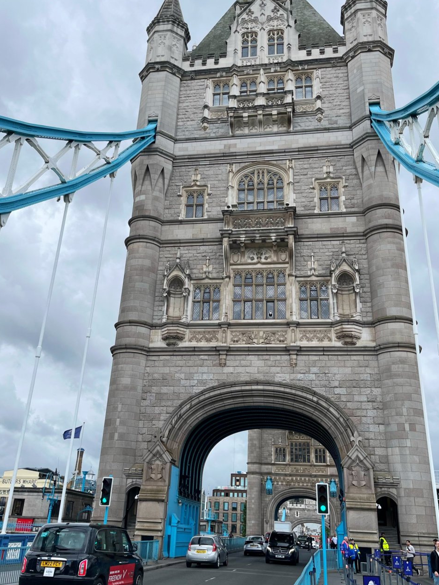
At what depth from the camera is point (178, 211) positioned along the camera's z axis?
2950 cm

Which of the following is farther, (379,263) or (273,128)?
(273,128)

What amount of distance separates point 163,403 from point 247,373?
3.92 metres

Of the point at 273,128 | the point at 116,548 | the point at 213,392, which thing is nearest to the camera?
the point at 116,548

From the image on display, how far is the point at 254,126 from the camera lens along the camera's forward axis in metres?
31.2

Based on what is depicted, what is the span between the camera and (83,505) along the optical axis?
4808 centimetres

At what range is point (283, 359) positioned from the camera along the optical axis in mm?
25659

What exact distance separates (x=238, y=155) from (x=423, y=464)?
56.5ft

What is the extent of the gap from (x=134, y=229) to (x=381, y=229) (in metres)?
11.8

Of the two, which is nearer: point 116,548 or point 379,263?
point 116,548

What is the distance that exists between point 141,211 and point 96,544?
777 inches

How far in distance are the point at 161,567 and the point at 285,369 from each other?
9.27 m

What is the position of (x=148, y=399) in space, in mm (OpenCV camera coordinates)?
(-3155, 4701, 25810)

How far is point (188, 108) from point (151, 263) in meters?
10.2

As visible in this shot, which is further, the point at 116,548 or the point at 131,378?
the point at 131,378

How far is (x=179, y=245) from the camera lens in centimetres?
2858

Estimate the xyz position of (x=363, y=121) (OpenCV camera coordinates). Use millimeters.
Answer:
(7273, -8637, 28853)

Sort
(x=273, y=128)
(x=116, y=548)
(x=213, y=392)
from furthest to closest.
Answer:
(x=273, y=128) > (x=213, y=392) > (x=116, y=548)

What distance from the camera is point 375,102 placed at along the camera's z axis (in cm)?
2857

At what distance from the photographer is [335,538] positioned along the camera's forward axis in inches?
1409

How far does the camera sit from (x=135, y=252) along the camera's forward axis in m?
28.1

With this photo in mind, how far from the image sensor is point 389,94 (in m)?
29.8

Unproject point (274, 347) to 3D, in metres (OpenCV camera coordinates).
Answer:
(2.44, 2.43, 25.75)
